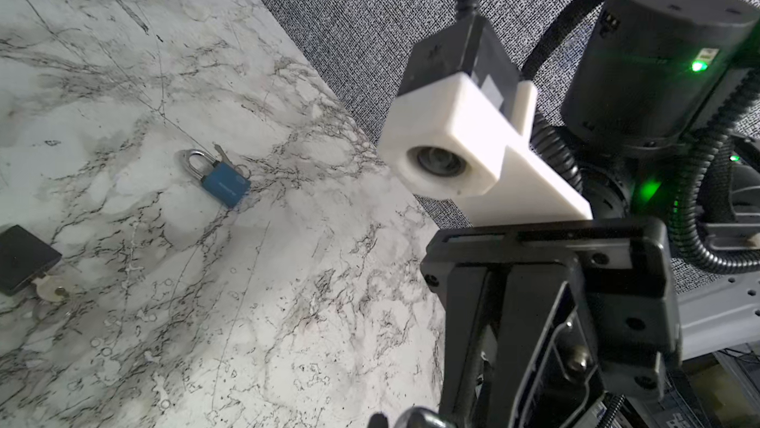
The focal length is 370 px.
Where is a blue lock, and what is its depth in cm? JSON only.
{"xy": [223, 182], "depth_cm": 34.7}
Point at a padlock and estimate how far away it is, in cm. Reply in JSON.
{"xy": [12, 257], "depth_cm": 21.1}
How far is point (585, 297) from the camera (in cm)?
14.3
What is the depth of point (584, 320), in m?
0.141
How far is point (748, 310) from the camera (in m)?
0.340
